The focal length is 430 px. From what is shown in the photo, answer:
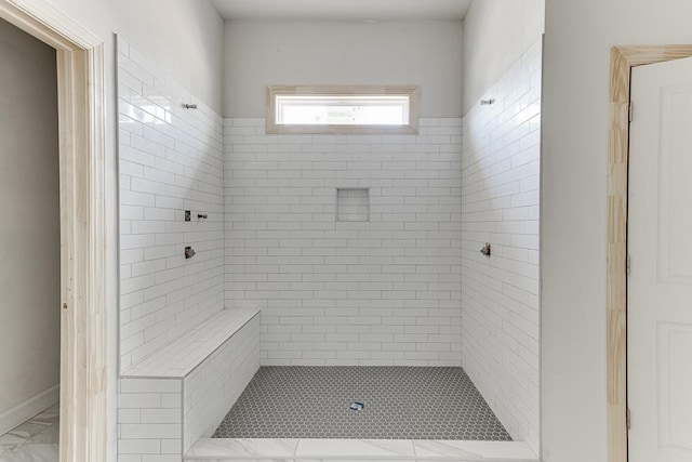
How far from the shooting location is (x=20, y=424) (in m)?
2.44

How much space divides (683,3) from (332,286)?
2622 millimetres

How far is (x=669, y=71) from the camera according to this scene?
5.94ft

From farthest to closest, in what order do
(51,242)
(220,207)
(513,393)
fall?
1. (220,207)
2. (51,242)
3. (513,393)

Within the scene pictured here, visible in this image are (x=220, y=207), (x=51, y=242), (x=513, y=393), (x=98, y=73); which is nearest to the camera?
(x=98, y=73)

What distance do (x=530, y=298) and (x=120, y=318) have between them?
1941 millimetres

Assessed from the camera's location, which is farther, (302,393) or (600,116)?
(302,393)

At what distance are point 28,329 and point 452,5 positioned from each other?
11.6 ft

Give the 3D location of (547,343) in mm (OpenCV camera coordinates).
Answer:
(932, 520, 2004)

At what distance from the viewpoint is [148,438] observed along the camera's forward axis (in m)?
2.03

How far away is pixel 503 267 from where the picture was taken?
245cm

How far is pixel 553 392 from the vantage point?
80.9 inches

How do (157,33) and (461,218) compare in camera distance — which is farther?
(461,218)

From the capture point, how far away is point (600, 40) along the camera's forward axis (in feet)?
6.56

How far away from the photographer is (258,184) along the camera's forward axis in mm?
3428

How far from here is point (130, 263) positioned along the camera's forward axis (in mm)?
2127

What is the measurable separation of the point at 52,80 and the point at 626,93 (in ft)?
10.6

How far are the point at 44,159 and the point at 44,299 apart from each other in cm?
87

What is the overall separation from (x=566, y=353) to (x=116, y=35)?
8.54 ft

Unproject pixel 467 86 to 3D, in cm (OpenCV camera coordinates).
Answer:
(91, -108, 324)

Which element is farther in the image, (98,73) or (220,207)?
(220,207)

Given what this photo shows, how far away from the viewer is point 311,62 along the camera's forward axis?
3.39 meters

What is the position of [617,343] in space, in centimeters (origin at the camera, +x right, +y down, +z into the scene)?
(121, 50, 193)
